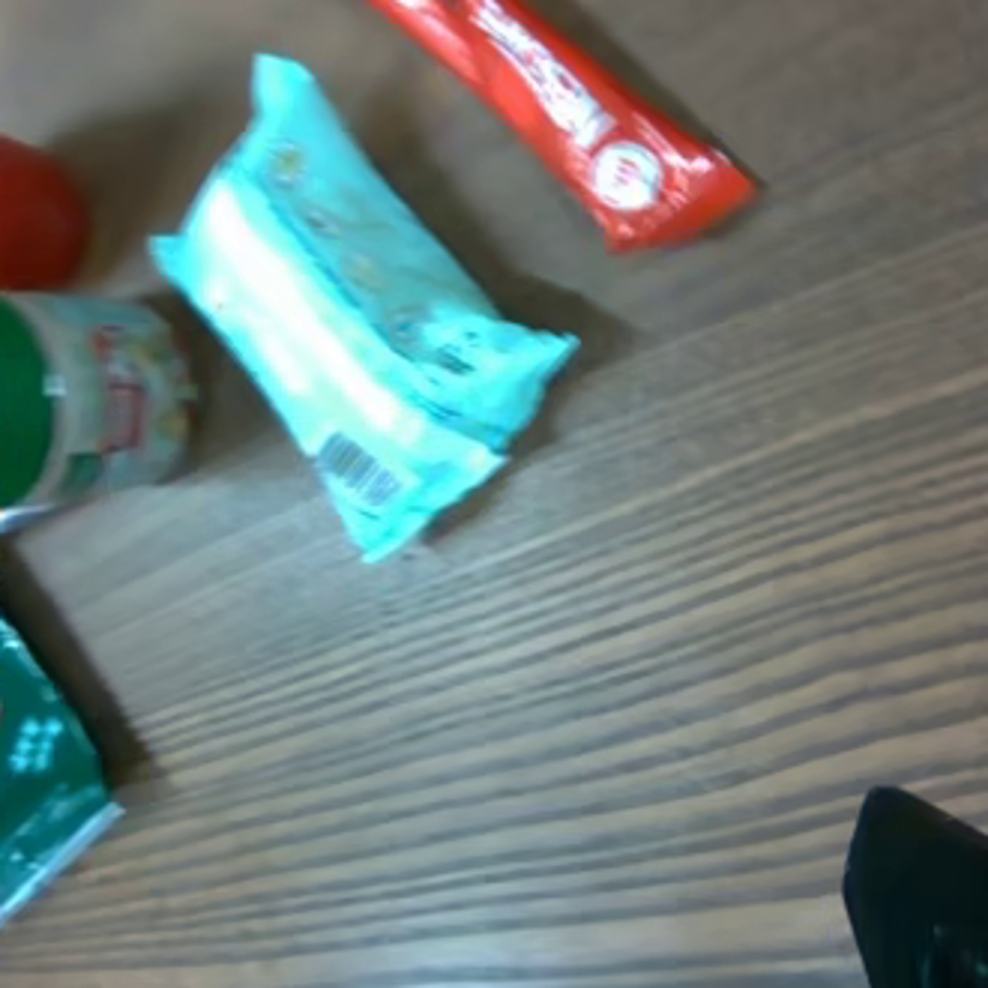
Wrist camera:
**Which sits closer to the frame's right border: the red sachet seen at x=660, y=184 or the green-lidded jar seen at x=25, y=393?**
The red sachet

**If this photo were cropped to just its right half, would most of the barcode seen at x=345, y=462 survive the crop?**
No

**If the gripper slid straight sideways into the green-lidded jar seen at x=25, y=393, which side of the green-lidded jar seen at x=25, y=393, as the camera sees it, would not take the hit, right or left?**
Left

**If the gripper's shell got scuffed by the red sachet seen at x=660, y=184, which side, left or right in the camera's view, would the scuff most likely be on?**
Right

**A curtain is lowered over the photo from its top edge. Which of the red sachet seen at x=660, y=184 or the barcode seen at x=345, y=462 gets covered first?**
The red sachet

